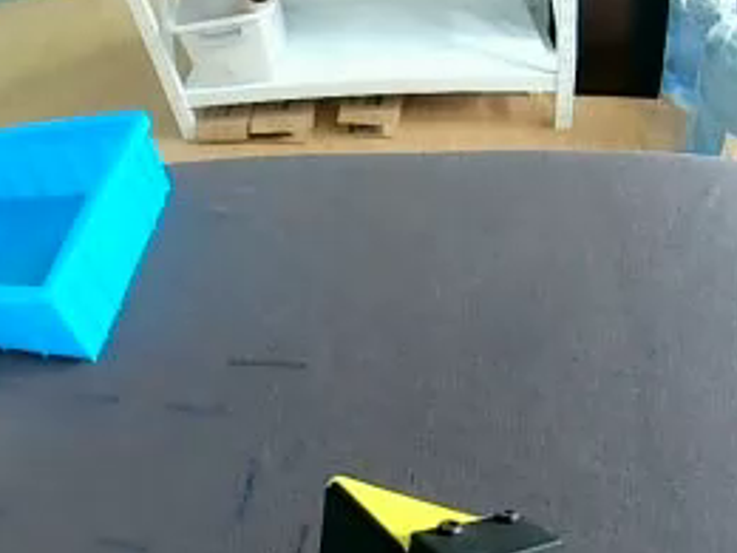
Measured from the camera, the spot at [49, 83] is 220 centimetres away.
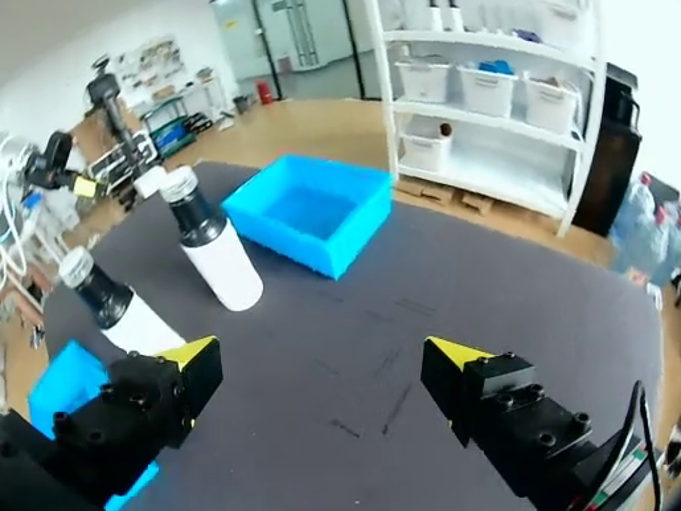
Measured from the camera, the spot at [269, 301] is 37 centimetres away.
